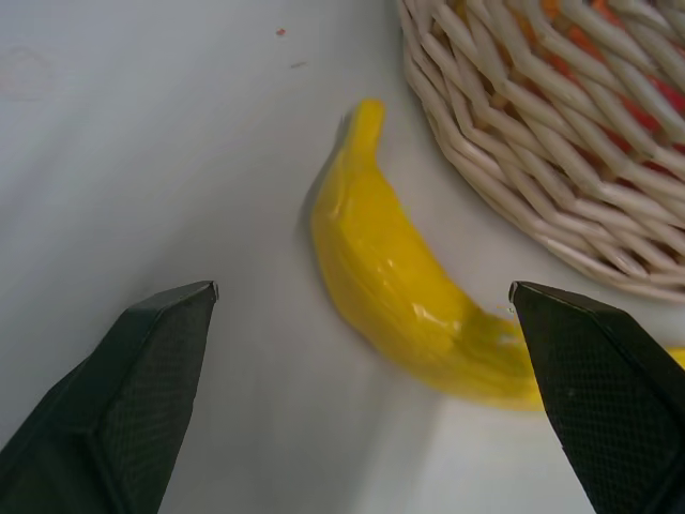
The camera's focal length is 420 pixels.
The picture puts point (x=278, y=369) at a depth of 5.1 inches.
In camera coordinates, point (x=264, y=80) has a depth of 6.4 inches.
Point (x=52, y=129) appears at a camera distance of 5.5 inches.
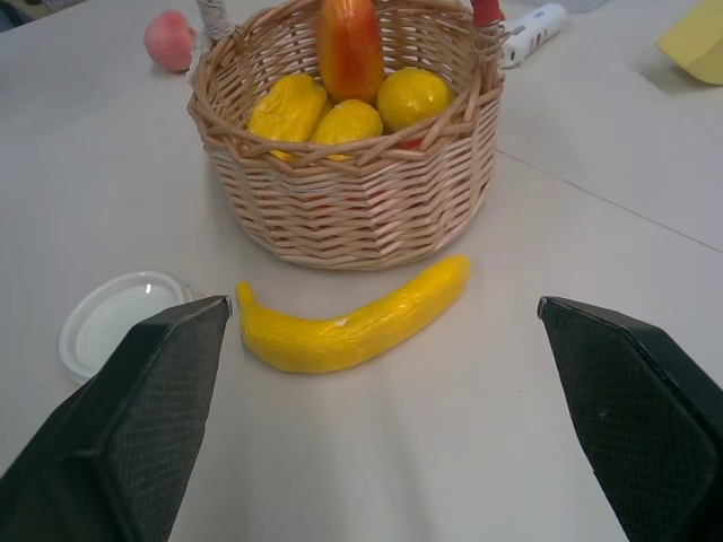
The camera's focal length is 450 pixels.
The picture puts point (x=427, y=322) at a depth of 10.1 inches.
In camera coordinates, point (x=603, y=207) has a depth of 12.1 inches.
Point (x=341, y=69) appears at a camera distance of 12.5 inches.
